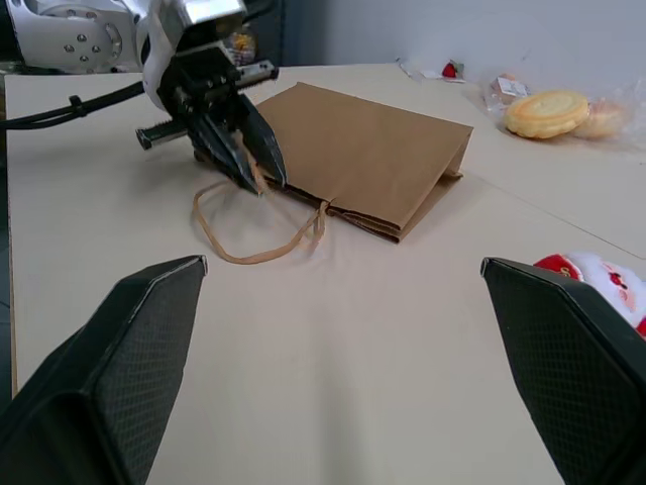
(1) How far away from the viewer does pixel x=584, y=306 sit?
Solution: About 2.7 in.
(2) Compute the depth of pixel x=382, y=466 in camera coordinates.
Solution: About 6.6 in.
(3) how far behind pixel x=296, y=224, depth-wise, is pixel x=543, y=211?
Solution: About 2.4 in.
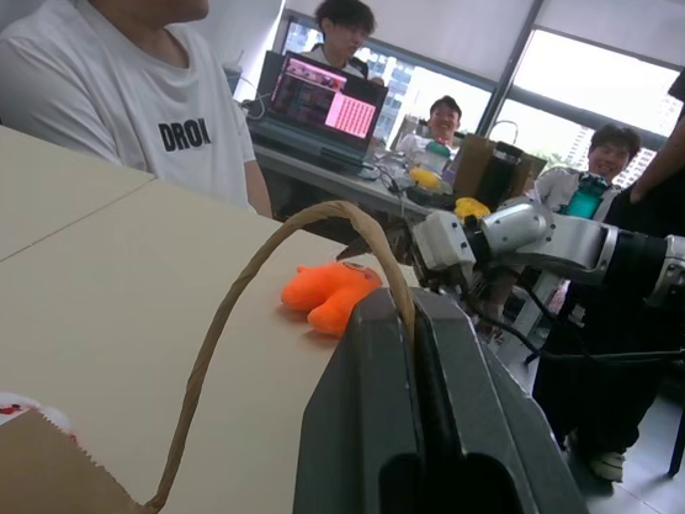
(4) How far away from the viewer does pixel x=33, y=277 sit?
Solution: About 14.9 in.
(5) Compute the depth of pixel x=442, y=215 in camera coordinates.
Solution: About 18.7 in.
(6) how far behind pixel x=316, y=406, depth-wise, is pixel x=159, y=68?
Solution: About 30.5 in.
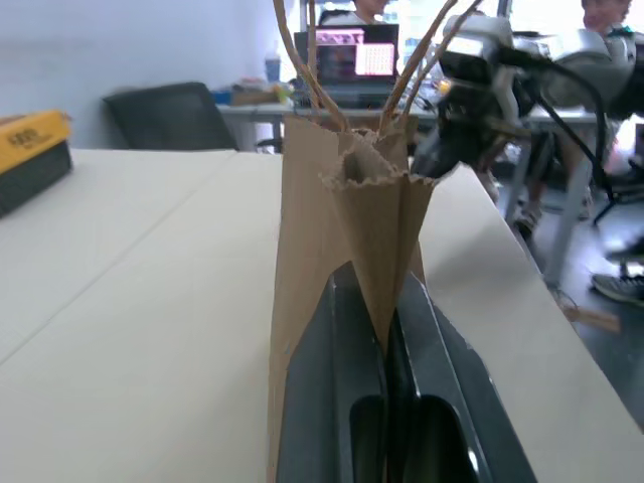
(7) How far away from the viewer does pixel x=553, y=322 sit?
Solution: About 12.2 in.
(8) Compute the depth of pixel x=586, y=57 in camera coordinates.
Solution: About 13.4 in.
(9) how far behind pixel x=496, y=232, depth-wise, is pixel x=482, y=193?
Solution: About 4.3 in.
